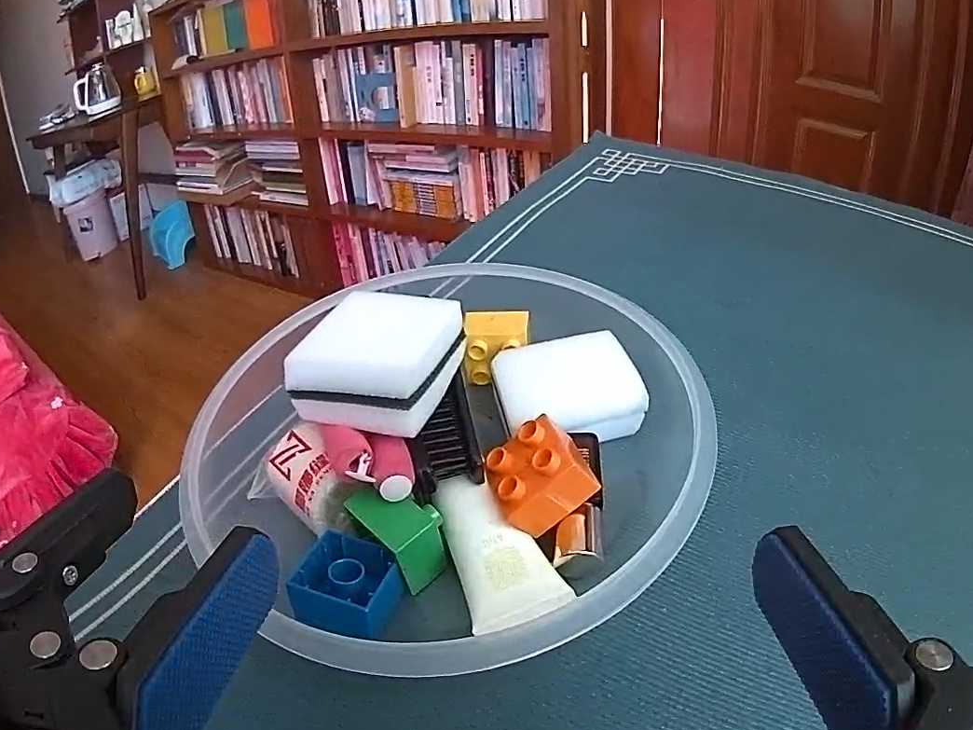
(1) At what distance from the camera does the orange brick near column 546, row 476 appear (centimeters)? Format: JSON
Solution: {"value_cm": 19.5}
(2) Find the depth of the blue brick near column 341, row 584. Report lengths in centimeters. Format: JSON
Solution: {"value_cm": 17.5}
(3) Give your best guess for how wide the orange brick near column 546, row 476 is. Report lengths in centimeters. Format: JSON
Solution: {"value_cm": 3.5}
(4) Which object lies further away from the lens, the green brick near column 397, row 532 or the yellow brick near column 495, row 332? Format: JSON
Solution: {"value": "yellow brick"}
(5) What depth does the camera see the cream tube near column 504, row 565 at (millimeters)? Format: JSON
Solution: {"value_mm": 189}
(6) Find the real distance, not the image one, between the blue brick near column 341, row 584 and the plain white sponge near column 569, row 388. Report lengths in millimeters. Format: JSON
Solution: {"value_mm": 121}
